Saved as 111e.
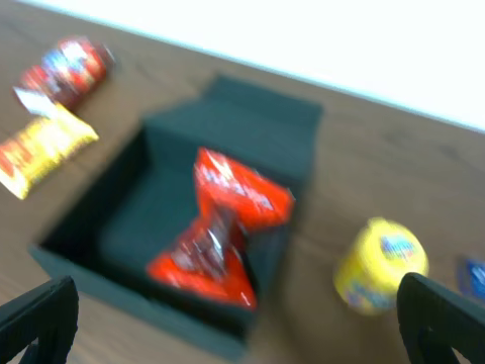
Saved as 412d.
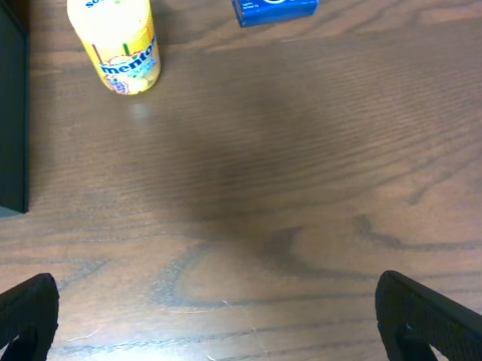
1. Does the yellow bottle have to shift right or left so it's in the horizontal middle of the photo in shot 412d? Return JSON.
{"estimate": "right"}
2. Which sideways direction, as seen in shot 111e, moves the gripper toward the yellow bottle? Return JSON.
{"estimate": "right"}
